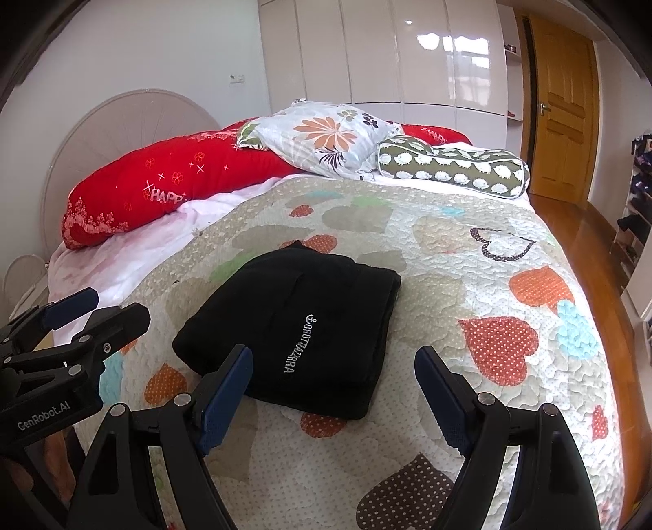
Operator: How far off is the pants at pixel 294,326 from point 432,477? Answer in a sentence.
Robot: The 3D distance between point 432,477 and the pants at pixel 294,326 comes to 17.7 centimetres.
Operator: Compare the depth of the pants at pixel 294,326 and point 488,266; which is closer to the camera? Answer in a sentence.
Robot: Measured from the camera, the closer of the pants at pixel 294,326 and point 488,266 is the pants at pixel 294,326.
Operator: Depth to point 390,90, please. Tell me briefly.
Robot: Along the camera's viewing axis, point 390,90 is 155.0 centimetres out.
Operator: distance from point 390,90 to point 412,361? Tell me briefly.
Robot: The distance separating point 390,90 and point 412,361 is roughly 212.6 centimetres.
